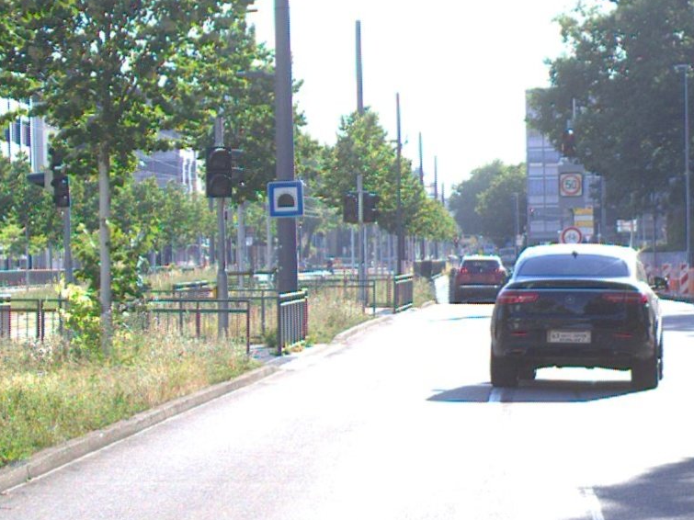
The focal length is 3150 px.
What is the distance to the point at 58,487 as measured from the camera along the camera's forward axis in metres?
20.8

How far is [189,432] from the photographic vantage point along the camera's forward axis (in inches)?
1086

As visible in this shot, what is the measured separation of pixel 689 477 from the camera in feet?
73.6

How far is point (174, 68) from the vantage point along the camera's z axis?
36.2 metres

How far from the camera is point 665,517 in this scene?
18848mm

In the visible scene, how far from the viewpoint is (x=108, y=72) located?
3611 cm
